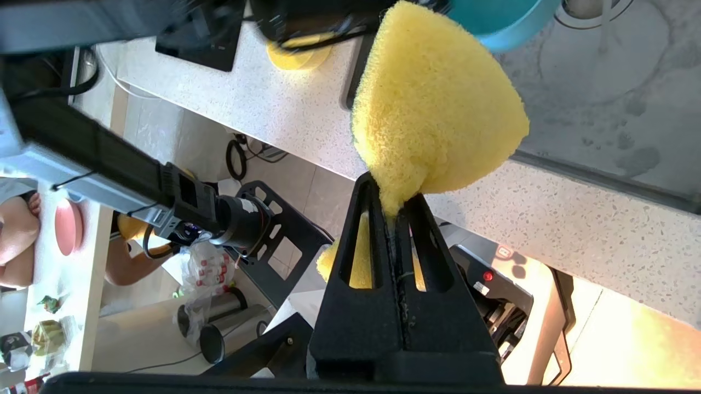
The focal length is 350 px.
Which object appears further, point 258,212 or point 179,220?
point 258,212

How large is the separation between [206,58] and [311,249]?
498 millimetres

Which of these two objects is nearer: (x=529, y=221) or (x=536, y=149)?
(x=529, y=221)

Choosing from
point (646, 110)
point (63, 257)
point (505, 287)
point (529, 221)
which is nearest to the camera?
point (529, 221)

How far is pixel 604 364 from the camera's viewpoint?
1.05 m

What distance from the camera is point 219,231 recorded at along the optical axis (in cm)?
56.5

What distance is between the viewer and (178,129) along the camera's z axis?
7.890ft

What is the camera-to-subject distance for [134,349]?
1.87 m

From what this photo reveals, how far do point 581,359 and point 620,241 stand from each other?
97.1 centimetres

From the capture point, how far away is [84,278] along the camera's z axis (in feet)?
4.10

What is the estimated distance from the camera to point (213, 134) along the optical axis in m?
2.17

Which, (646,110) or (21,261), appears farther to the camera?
(21,261)

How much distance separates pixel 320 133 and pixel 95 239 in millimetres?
1056

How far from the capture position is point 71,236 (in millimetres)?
1235

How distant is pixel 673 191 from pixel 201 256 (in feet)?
6.71

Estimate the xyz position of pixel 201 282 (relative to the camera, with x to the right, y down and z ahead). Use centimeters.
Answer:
(-83.4, 47.3, 201.2)

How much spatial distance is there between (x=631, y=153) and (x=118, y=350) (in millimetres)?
2265

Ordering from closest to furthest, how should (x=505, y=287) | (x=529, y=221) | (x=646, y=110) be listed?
(x=529, y=221), (x=646, y=110), (x=505, y=287)

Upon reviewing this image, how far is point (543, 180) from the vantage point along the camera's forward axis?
0.40 metres

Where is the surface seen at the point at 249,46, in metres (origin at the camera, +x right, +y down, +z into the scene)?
(-0.188, -0.296, 0.674)

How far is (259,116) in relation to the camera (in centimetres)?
66.4

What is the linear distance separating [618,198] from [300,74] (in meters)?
0.49

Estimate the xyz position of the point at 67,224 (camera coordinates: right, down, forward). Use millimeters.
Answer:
(-999, 85, 1250)
